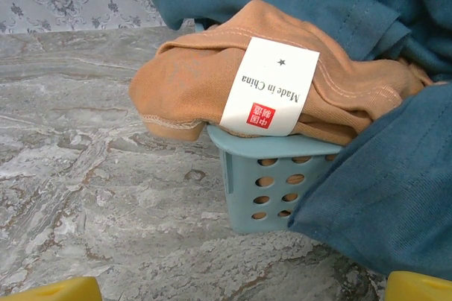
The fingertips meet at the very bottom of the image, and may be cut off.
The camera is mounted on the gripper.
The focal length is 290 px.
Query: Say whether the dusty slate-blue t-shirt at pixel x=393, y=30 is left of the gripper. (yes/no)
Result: no
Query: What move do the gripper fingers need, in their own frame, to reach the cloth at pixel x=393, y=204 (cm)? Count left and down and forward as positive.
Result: -4.9, -2.4, 1.2
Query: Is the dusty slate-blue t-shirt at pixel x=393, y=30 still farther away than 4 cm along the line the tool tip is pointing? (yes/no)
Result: yes
